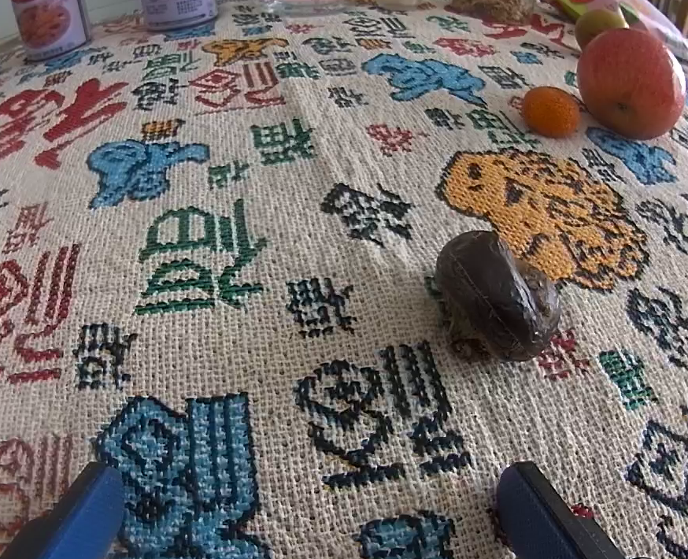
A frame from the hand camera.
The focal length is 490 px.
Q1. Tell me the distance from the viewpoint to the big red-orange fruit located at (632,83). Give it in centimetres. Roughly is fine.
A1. approximately 21 cm

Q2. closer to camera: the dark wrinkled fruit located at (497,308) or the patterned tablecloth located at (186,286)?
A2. the dark wrinkled fruit

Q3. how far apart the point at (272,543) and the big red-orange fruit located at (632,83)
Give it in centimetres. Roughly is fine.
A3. approximately 27 cm

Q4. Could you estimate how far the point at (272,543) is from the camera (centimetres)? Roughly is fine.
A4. approximately 10 cm

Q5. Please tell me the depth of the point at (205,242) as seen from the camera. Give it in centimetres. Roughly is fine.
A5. approximately 17 cm

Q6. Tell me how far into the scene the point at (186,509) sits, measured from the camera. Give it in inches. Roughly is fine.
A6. approximately 4 in

